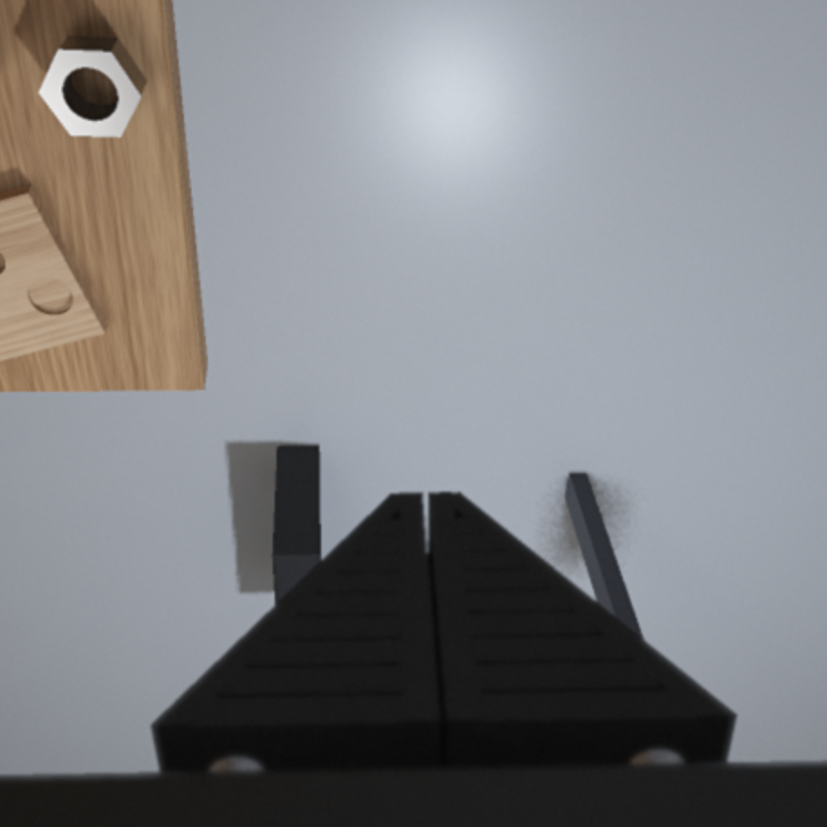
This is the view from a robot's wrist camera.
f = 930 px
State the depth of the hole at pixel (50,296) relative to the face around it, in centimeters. 0.3 cm
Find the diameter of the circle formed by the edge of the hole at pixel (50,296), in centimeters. 2.3 cm
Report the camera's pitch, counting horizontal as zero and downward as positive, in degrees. 51°
